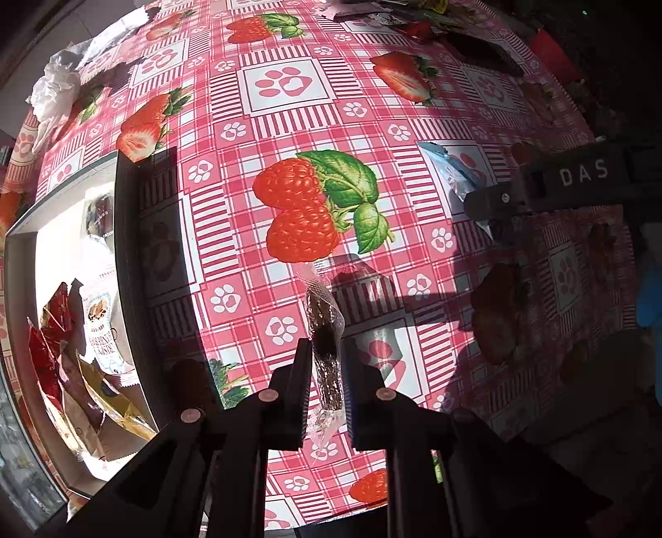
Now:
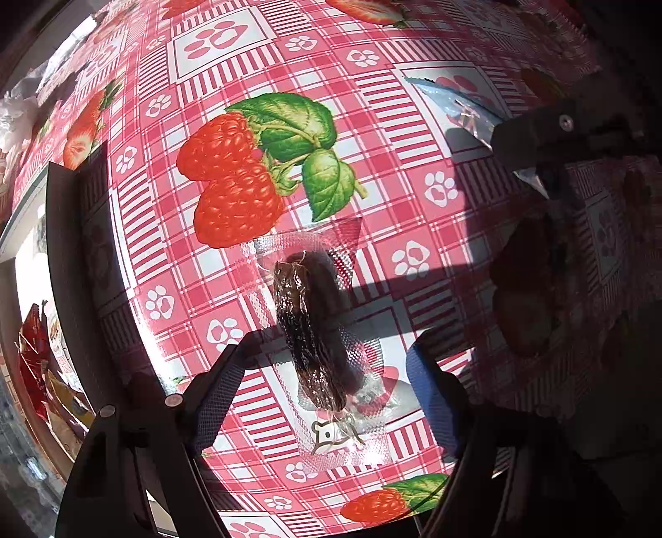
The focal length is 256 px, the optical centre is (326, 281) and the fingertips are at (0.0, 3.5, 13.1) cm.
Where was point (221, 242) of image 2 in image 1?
[290, 258]
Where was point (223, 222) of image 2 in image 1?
[292, 244]
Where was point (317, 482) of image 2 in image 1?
[336, 459]
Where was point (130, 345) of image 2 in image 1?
[184, 333]
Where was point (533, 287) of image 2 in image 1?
[501, 313]
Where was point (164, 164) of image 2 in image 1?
[241, 186]
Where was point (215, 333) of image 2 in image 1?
[273, 328]
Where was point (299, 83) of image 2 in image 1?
[354, 147]
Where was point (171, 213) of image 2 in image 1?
[245, 227]
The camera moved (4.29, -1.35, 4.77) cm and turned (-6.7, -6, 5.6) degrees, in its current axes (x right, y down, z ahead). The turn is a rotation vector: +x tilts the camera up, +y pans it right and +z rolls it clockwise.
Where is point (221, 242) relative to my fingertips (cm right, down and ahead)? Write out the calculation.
In image 1: (290, 258)
Lens distortion: too large to triangulate
Estimated depth ~ 11.9 cm
Right of the camera ~ -5.2 cm
Down from the camera ~ -2.0 cm
From the fingertips = (right, down, depth) - fingertips = (-5.2, -2.0, 11.9) - (0.0, 3.5, 13.1) = (-5.2, -5.5, -1.2) cm
Between the fingers? no
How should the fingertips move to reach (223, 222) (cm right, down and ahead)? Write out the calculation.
In image 1: (292, 244)
Lens distortion: small
With the camera's turn undone = (292, 244) rotated by (6.7, 6, -5.6) degrees = (314, 216)
Parallax in x = 314 - 223 = 91 px
Pixels from centre = 314 - 326 = -12 px
Depth = (focal length * move right - pixels from centre * move ahead) / parallax = (256 * 4.29 - (-12) * 4.77) / 91 = (1098.24 - (-57.24)) / 91 = 1155.48 / 91 = 12.7 cm
Right of the camera ~ -5.5 cm
Down from the camera ~ -3.2 cm
From the fingertips = (right, down, depth) - fingertips = (-5.5, -3.2, 12.7) - (0.0, 3.5, 13.1) = (-5.5, -6.7, -0.4) cm
Between the fingers? no
